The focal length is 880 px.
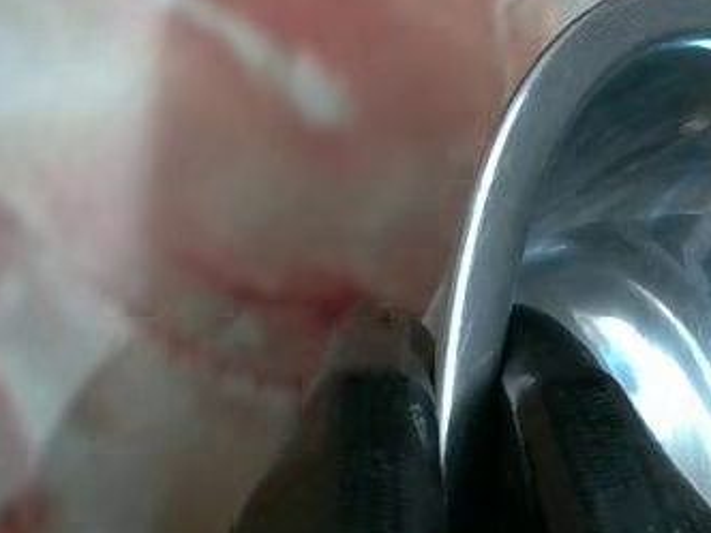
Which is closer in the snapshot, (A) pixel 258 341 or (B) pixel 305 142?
(A) pixel 258 341

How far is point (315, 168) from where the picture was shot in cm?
16.3

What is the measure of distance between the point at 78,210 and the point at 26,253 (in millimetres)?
11

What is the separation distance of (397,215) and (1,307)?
0.259 ft

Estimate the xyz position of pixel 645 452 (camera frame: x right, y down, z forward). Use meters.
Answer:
(0.023, 0.015, 0.068)

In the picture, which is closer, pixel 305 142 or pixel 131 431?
pixel 131 431

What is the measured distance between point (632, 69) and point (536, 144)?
0.036 metres

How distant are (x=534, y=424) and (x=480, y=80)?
14.8cm

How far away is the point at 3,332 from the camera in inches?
4.55

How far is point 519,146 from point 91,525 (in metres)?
0.072

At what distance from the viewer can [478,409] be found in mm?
78

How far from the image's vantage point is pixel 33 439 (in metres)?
0.112

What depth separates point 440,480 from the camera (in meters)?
0.066

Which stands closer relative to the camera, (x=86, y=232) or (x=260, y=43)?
(x=86, y=232)

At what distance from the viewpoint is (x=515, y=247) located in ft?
0.284

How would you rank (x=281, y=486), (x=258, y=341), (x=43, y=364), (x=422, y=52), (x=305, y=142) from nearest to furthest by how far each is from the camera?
(x=281, y=486) → (x=43, y=364) → (x=258, y=341) → (x=305, y=142) → (x=422, y=52)

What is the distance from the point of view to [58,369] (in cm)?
11.8

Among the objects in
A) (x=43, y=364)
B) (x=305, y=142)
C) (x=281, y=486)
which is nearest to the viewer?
(x=281, y=486)

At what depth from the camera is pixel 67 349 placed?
0.393ft

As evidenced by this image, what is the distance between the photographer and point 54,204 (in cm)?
12.8

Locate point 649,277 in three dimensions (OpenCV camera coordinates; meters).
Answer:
(0.061, 0.002, 0.178)

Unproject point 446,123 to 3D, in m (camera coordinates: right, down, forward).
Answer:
(0.020, -0.031, 0.191)

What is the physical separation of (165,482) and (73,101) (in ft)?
0.197
